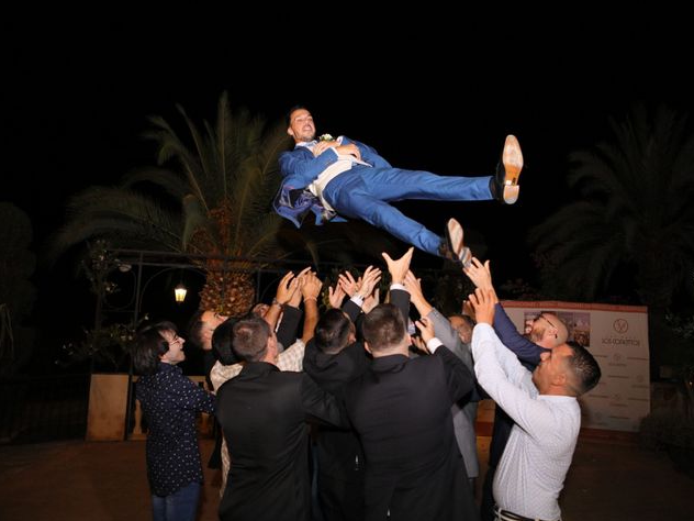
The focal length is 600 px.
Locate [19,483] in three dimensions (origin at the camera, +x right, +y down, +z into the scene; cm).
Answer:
(-371, 252, 684)

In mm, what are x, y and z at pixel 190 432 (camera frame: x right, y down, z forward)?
(-969, 1064, 3738)

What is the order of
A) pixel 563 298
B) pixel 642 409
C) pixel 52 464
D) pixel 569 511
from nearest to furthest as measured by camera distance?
pixel 569 511 < pixel 52 464 < pixel 642 409 < pixel 563 298

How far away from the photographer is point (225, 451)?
393 centimetres

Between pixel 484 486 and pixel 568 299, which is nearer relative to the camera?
pixel 484 486

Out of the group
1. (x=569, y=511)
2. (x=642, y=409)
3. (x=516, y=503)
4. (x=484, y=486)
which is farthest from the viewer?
(x=642, y=409)

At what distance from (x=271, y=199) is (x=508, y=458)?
28.1ft

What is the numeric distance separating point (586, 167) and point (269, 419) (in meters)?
12.1

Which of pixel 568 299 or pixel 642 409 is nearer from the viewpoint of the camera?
pixel 642 409

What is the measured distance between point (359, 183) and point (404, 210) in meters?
16.6

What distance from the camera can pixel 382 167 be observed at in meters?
4.70

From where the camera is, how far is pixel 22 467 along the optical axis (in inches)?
293

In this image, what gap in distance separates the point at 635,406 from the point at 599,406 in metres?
0.61

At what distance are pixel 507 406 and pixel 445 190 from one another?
164 cm

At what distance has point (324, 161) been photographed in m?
4.70

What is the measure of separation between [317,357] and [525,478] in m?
1.23

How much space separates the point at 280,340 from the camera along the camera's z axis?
13.3ft

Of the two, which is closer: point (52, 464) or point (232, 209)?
point (52, 464)

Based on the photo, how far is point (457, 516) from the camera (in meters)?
2.88

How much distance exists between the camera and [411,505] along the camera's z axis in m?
2.81

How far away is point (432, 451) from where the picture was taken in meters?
2.86

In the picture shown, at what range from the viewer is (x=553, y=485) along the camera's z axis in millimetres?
3077

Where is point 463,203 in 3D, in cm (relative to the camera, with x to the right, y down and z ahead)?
(428, -207, 2209)
